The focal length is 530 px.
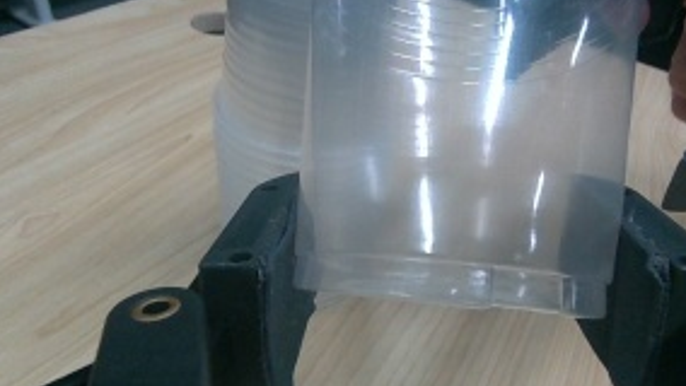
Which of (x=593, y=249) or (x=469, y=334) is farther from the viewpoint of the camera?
(x=469, y=334)

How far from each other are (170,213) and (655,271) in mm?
255

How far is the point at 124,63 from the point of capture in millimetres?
403

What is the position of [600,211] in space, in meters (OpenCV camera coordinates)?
(0.040, 0.003, 0.078)

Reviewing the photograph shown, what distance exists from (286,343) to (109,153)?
0.893ft

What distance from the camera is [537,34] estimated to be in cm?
7.7

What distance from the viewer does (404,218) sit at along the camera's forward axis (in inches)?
3.16

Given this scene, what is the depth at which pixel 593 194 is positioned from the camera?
7.8 cm

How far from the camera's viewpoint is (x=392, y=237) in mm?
81

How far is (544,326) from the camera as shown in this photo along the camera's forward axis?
0.816 feet

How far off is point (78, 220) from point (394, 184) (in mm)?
242

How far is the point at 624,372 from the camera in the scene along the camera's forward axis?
7.9cm

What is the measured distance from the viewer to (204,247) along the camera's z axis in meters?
0.270

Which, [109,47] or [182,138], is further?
[109,47]

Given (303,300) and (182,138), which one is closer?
(303,300)

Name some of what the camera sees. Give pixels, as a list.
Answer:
- single clear cup (472, 114)

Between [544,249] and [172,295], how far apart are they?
5.5 centimetres

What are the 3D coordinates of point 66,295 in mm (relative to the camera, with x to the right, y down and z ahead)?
(-121, 45, 241)
